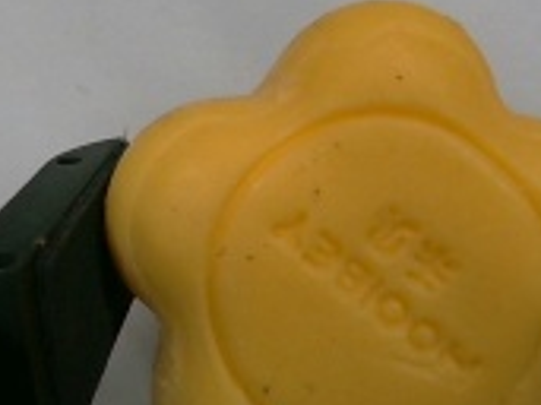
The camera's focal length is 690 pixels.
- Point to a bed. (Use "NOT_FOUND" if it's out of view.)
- NOT_FOUND
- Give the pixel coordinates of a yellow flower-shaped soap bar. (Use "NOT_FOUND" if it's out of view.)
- column 374, row 264
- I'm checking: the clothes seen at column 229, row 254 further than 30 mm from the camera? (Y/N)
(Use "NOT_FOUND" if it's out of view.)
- NOT_FOUND
